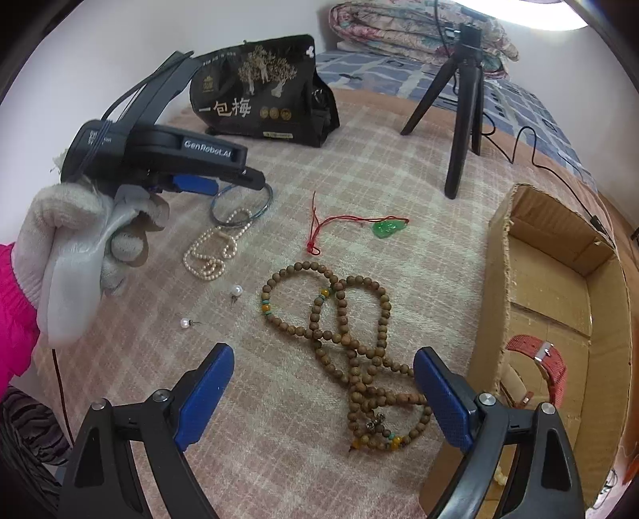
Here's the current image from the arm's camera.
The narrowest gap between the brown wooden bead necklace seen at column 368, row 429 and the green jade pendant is 0.045 metres.
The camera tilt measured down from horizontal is 58 deg.
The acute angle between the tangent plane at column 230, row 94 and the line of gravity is 10 deg.
